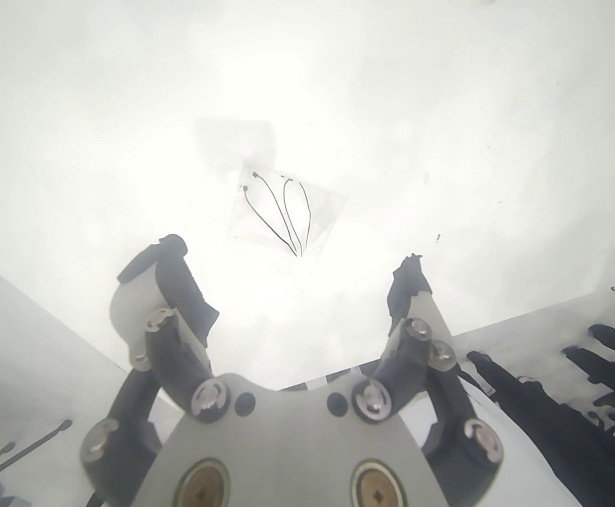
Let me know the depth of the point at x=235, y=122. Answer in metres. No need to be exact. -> 0.19 m
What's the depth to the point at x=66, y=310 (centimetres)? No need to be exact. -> 26 cm
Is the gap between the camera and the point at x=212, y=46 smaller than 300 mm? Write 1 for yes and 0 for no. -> 1
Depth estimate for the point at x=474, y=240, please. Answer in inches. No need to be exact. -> 11 in
